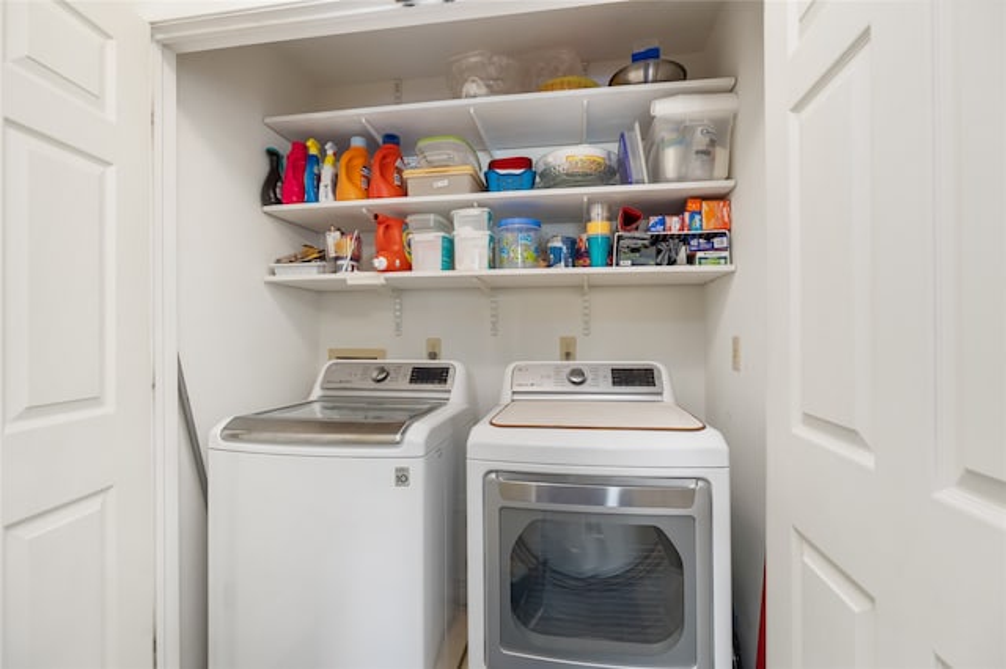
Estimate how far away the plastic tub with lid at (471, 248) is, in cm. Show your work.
Edges: (473, 230), (473, 271)
True size ≈ 16.1 cm
Size in pixels = 271 - 230 = 41 px
Focal length ≈ 450 px
Distance from the camera = focal length · true size / size in pixels = 450 · 16.1 / 41 = 176.7 cm
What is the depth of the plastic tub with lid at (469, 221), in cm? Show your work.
Edges: (451, 219), (492, 218)
True size ≈ 16.2 cm
Size in pixels = √((492 - 451)² + (219 - 218)²) = 41 px
Distance from the camera = focal length · true size / size in pixels = 450 · 16.2 / 41 = 177.8 cm
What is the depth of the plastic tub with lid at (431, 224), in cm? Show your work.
Edges: (405, 223), (451, 223)
True size ≈ 19.0 cm
Size in pixels = 451 - 405 = 46 px
Distance from the camera = focal length · true size / size in pixels = 450 · 19.0 / 46 = 185.9 cm
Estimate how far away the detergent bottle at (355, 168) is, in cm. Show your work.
Edges: (356, 135), (350, 201)
True size ≈ 27.5 cm
Size in pixels = √((356 - 350)² + (201 - 135)²) = 66 px
Distance from the camera = focal length · true size / size in pixels = 450 · 27.5 / 66 = 187.5 cm
